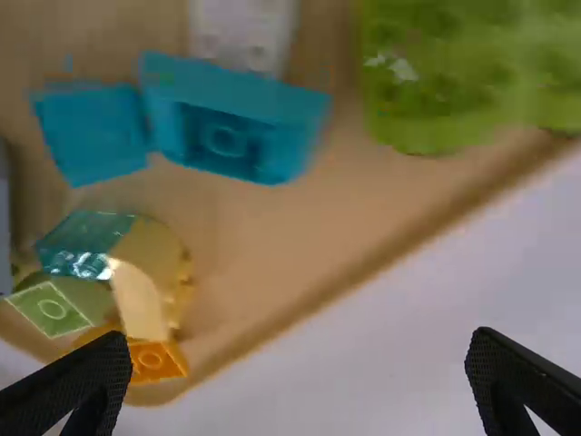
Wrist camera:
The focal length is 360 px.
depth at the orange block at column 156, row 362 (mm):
191
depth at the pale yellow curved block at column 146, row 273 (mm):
146
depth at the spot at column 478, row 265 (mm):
171
